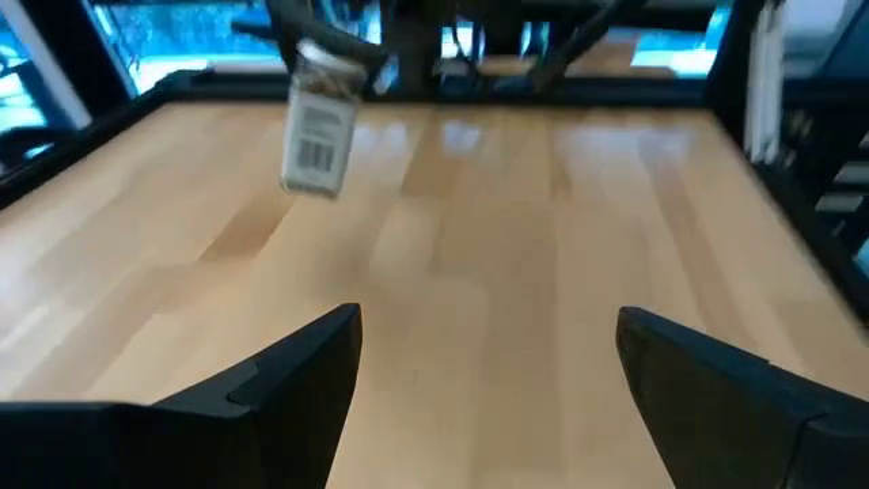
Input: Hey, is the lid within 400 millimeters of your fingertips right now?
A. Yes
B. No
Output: A
